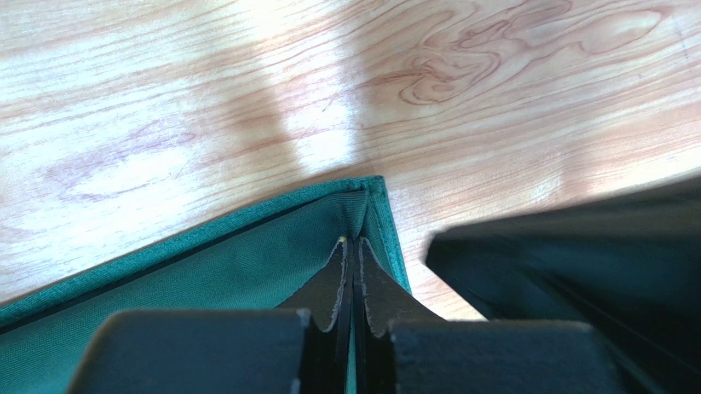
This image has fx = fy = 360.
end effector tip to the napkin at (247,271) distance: 46 mm
